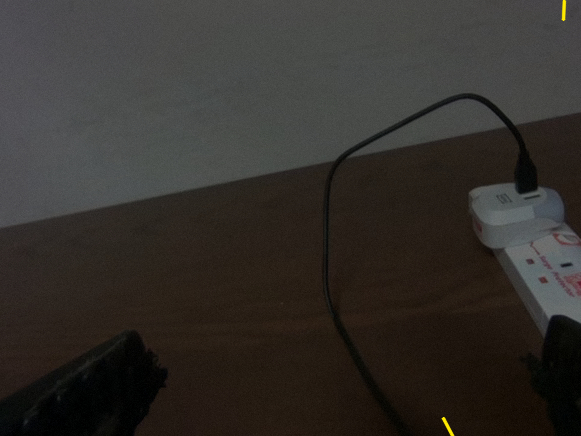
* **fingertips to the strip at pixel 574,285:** 0.25 m.
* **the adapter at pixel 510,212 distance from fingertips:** 0.27 m.
